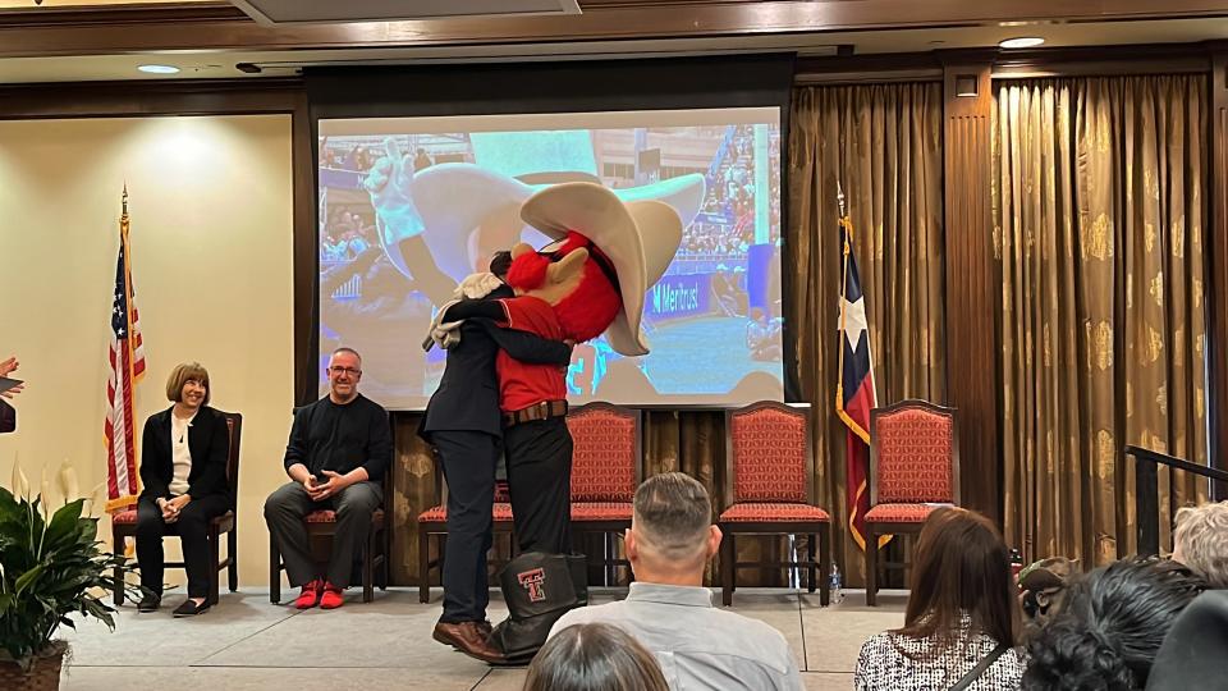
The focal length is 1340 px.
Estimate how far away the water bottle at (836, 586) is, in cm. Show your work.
Opposite edges: (834, 563), (837, 604)
Real size ≈ 20.7 cm
Size in the image = sqrt((837 - 834)^2 + (604 - 563)^2) = 41 px
Depth = focal length * real size / size in the image = 1340 * 20.7 / 41 = 676.5 cm
